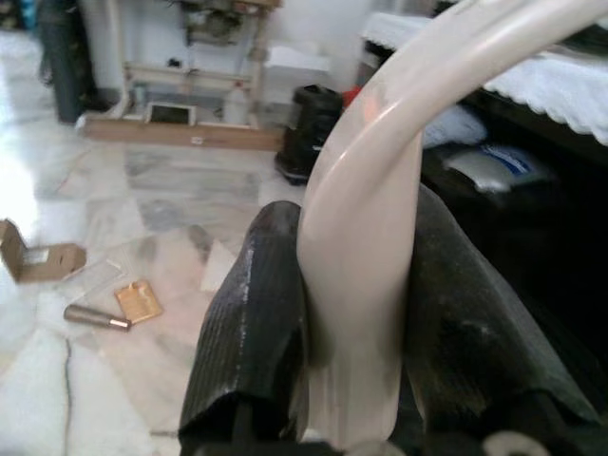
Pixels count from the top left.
The camera depth at the dustpan at (376, 190) is 5.8 cm.
The distance from the dustpan at (376, 190) to point (160, 274) is 117.8 cm.
Between point (104, 441) and point (160, 274), the one that lies farther from the camera is point (160, 274).
From the lens, point (198, 244) is about 128.3 cm away.
